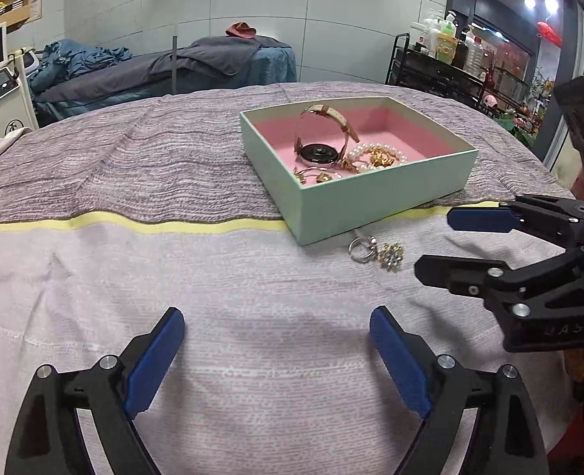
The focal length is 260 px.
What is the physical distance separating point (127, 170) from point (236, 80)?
72.3 centimetres

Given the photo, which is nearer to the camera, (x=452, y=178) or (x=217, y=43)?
(x=452, y=178)

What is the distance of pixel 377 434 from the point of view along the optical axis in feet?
0.297

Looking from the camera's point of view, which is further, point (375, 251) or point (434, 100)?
point (434, 100)

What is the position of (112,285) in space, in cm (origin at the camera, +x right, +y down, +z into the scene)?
(-11.2, 3.1, 12.9)

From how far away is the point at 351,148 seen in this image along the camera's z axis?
27.2 cm

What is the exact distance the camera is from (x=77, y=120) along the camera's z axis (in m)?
0.345

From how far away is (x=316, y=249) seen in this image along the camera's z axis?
174 mm

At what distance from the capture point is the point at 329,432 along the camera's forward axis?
9.2 cm

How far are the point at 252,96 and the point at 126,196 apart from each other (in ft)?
0.996

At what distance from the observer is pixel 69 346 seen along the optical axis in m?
0.092

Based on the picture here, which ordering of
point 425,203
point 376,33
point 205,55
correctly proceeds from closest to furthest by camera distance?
1. point 425,203
2. point 205,55
3. point 376,33

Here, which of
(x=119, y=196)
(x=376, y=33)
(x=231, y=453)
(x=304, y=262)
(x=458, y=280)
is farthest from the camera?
(x=376, y=33)

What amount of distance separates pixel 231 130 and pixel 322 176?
0.150 metres

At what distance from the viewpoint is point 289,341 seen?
0.123 metres

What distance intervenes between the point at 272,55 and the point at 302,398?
40.61 inches

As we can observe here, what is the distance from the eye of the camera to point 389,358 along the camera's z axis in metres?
0.091

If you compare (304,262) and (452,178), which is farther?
(452,178)

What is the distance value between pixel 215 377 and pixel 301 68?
5.022 ft

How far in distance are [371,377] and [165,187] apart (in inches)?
8.57

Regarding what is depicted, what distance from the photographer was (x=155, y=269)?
0.147m

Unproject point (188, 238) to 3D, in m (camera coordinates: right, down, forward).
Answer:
(-0.073, 0.001, 0.171)

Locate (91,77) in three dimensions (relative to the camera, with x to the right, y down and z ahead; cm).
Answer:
(-104.9, -86.4, 83.5)
